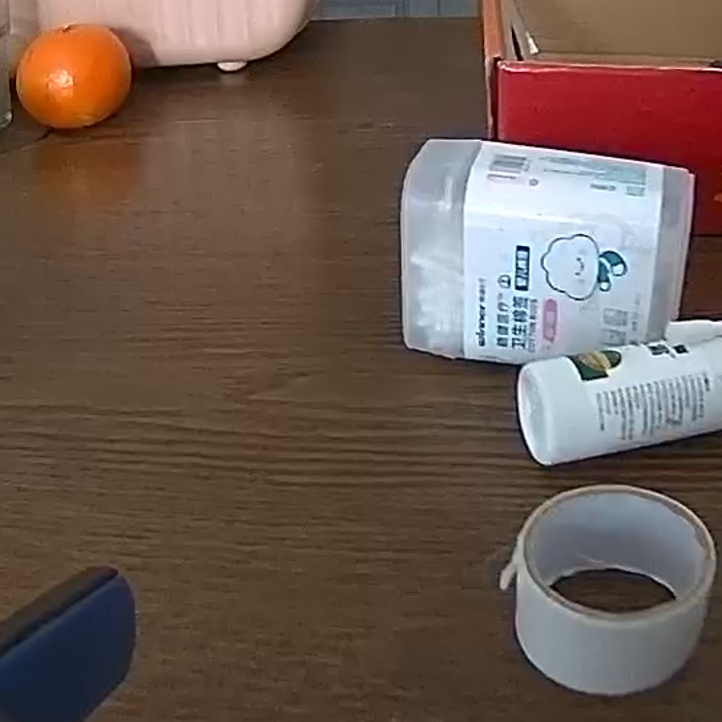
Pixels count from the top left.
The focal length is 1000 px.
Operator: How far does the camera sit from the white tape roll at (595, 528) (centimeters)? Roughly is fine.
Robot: The white tape roll at (595, 528) sits about 23 centimeters away.
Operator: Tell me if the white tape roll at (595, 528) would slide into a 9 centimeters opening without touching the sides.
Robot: yes
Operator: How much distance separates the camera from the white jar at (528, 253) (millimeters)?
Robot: Somewhere near 285 millimeters.
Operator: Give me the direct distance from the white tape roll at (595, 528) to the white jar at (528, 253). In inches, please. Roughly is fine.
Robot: approx 3 inches
